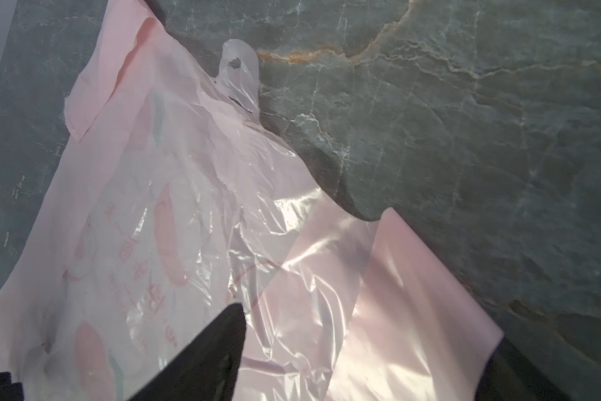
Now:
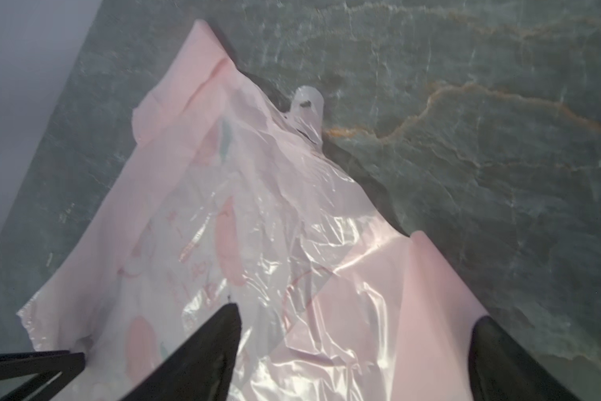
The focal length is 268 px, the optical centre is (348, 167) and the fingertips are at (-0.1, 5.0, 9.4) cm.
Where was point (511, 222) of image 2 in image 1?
[521, 146]
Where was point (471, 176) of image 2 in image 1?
[468, 91]
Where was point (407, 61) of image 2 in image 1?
out of view
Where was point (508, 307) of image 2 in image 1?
[515, 256]
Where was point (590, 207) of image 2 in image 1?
out of view
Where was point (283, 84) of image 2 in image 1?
[233, 7]
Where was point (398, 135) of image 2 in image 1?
[373, 50]
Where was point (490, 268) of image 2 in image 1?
[492, 208]
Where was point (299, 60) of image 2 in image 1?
out of view
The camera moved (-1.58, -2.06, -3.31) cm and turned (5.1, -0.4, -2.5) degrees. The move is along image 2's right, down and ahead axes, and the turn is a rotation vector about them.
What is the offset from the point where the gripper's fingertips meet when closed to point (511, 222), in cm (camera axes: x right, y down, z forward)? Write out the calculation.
Match in image 1: (521, 146)
Lens distortion: small, but non-square pixels can throw off triangulation
Depth by eye ≈ 12.9 cm
Right of the camera ≈ 7.9 cm
Down from the camera ≈ 2.5 cm
From the fingertips = (right, down, depth) - fingertips = (7.9, 2.5, 12.9) - (-0.1, 5.0, 9.4) = (8.0, -2.5, 3.5) cm
If I closed now, would that point be between the fingertips? no
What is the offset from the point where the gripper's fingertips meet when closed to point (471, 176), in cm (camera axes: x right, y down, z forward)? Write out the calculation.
Match in image 1: (468, 91)
Lens distortion: small, but non-square pixels can throw off triangulation
Depth by eye ≈ 14.0 cm
Right of the camera = (x - centre x) · depth / focal length = (471 - 348) · 14.0 / 268 = 6.4 cm
Down from the camera = (y - centre y) · depth / focal length = (176 - 167) · 14.0 / 268 = 0.5 cm
From the fingertips = (right, down, depth) - fingertips = (6.4, 0.5, 14.0) - (-0.1, 5.0, 9.4) = (6.5, -4.5, 4.6) cm
If I closed now, would that point be between the fingertips? no
